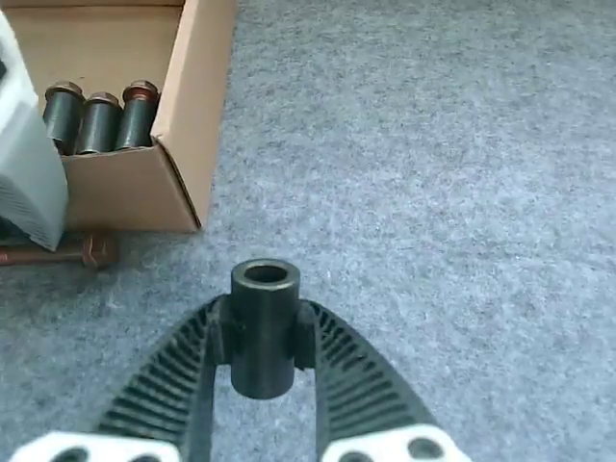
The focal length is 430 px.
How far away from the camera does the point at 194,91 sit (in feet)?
0.628

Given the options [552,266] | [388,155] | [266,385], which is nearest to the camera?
[266,385]

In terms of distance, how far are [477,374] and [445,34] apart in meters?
0.212

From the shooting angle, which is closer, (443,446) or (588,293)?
(443,446)

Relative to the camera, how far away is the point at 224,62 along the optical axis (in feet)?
0.828

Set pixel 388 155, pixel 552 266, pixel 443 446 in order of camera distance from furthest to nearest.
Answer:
pixel 388 155
pixel 552 266
pixel 443 446

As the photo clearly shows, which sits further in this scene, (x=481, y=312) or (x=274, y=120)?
(x=274, y=120)

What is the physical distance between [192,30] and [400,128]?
0.115 metres

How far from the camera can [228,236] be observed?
0.207m

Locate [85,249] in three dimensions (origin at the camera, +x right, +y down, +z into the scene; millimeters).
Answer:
(-100, 8, 191)

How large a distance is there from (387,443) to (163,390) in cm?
4.6

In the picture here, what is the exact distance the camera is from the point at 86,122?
20.4cm

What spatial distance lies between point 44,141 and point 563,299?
0.205 meters

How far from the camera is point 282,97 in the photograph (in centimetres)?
25.1

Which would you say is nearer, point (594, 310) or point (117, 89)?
point (594, 310)

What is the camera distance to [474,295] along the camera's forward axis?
18.8cm

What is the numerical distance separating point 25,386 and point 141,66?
0.187 meters

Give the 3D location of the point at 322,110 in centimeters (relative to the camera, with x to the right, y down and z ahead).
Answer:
(0.5, -6.8, 24.5)

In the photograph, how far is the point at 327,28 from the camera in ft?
0.926

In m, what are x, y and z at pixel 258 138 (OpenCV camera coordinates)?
(-0.031, -0.050, 0.236)

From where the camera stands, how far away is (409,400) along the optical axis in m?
0.087

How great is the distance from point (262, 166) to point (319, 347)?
13.9 centimetres

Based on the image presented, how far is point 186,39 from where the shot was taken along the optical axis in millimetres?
184
